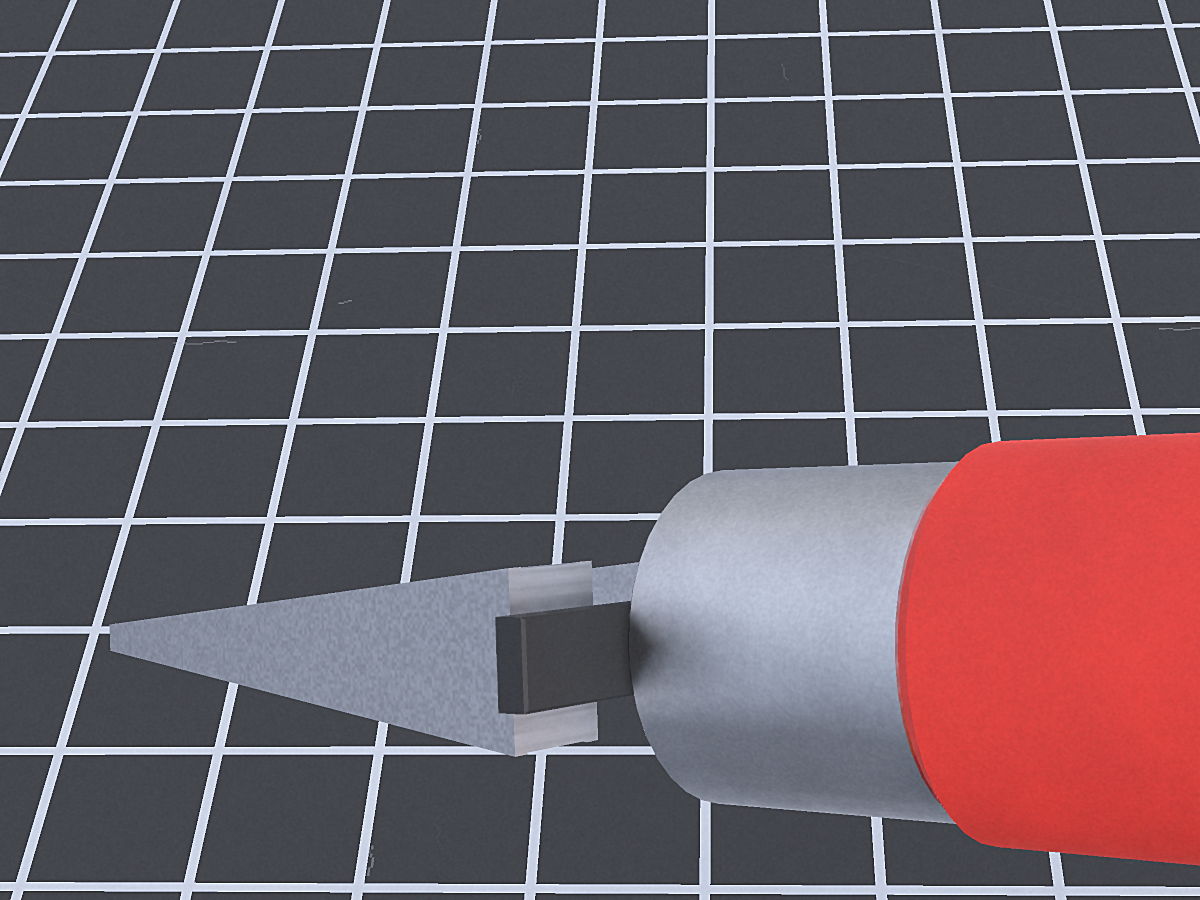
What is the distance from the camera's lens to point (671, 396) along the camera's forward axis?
77.7 cm

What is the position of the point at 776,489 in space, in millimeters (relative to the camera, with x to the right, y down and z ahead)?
(28, 6, 326)

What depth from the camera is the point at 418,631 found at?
329mm

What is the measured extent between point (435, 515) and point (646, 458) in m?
0.080

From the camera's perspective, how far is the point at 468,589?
1.051 ft

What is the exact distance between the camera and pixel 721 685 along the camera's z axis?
316mm

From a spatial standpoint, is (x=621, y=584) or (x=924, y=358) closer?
(x=621, y=584)

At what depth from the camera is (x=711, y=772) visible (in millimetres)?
327

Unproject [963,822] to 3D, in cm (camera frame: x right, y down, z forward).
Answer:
(5.3, 5.4, 30.0)

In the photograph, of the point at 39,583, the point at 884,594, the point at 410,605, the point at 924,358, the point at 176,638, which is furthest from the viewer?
the point at 924,358

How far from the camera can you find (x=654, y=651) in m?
0.323

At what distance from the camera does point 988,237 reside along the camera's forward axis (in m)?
0.837

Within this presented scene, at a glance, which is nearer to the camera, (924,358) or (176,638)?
(176,638)

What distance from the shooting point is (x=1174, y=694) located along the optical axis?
0.879 ft

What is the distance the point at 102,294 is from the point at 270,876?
1.008ft

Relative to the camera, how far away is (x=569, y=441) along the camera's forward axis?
762 millimetres

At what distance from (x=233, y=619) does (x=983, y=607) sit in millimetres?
144

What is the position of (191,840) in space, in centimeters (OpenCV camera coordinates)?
(-12.7, 12.1, 63.9)

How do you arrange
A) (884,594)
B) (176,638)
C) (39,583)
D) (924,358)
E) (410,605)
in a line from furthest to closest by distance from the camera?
(924,358), (39,583), (176,638), (410,605), (884,594)

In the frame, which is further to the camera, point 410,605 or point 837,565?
point 410,605

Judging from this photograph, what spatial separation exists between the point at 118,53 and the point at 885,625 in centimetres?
76.2

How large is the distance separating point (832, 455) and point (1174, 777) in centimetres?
47.9

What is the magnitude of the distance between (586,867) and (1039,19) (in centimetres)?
50.9
